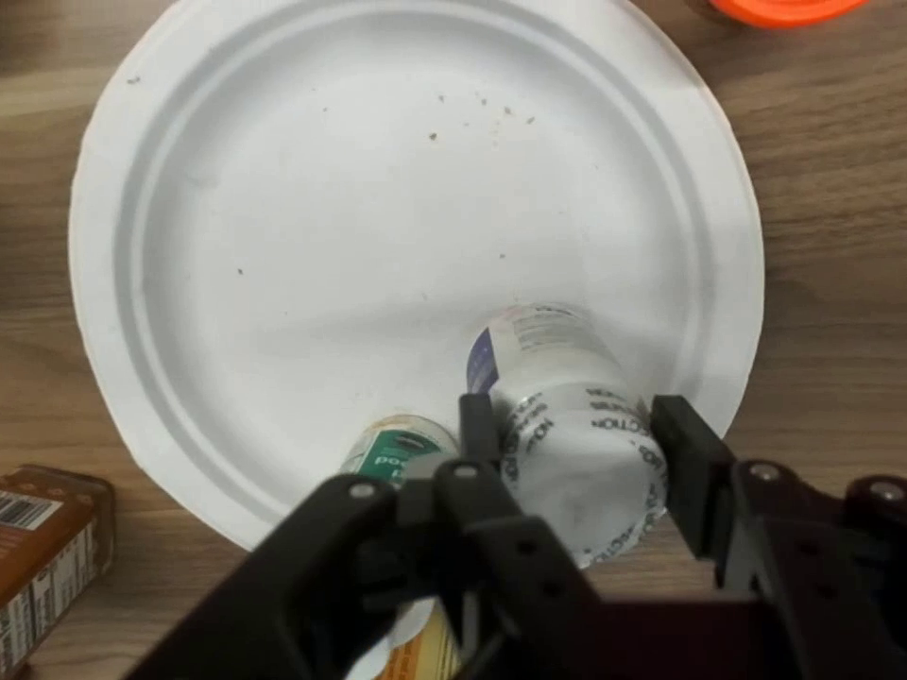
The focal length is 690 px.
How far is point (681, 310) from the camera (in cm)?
22.1
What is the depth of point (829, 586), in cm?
8.9
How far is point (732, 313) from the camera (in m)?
0.214
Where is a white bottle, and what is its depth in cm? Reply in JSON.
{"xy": [582, 470], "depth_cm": 14.8}
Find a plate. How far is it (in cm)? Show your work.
Location: (376, 168)
Opposite edges: (76, 308), (737, 146)
Size in the image = sqrt((737 - 76)^2 + (308 - 146)^2) = 681 px
Physical size: about 21.2 cm
Distance = focal length * physical size / size in the image = 690 * 21.2 / 681 = 21.5 cm
